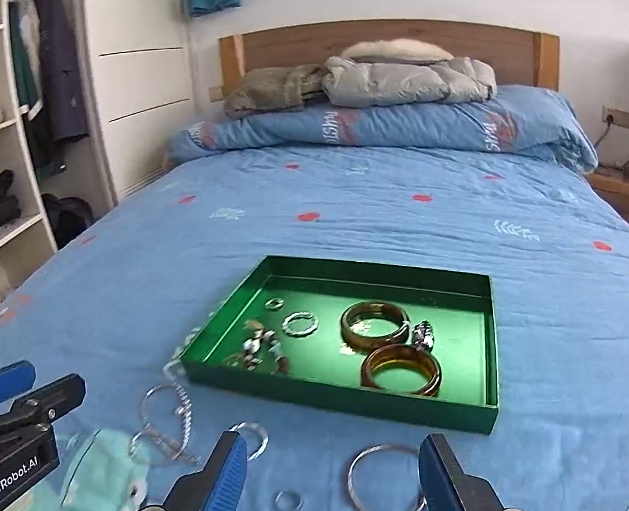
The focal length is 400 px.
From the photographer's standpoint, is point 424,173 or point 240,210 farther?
point 424,173

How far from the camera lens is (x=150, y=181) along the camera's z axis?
1.70 metres

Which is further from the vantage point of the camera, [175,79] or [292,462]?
[175,79]

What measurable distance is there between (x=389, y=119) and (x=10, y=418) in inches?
52.26

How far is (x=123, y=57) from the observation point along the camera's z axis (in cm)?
141.2

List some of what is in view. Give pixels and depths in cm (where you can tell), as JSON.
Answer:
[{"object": "small ring", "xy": [289, 501]}, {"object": "silver chain", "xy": [164, 423]}, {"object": "large silver hoop", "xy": [387, 492]}, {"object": "green tray", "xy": [344, 397], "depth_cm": 31.4}]

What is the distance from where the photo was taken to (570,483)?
8.88 inches

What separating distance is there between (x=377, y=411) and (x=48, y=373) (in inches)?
16.47

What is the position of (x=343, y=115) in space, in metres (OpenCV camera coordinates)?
(0.095, -0.491, 1.313)

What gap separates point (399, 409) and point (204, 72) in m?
2.06

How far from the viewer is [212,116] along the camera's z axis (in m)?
1.49

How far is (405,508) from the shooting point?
0.23m

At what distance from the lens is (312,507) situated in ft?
0.81

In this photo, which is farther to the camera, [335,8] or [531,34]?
[335,8]

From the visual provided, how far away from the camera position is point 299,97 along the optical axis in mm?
1344

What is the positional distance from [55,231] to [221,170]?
778 millimetres

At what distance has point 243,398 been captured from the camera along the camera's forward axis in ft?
1.16

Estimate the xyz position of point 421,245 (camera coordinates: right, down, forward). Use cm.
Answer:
(17.0, -1.9, 61.5)
